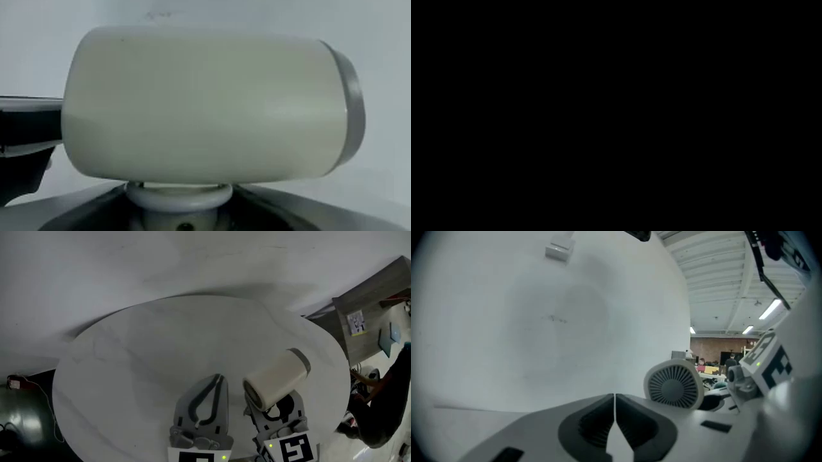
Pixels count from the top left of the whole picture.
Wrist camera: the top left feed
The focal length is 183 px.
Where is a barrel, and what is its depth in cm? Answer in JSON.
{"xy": [206, 102], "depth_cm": 6.0}
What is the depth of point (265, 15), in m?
0.30
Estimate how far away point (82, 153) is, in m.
0.06
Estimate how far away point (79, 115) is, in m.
0.06
